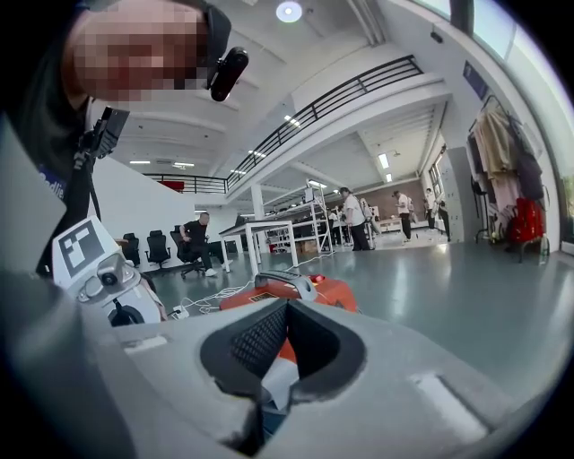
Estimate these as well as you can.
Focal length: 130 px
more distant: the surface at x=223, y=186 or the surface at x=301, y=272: the surface at x=223, y=186
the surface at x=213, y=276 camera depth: 2.1 m
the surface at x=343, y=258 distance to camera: 2.1 m
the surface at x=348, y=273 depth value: 1.4 m
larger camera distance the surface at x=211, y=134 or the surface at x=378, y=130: the surface at x=211, y=134
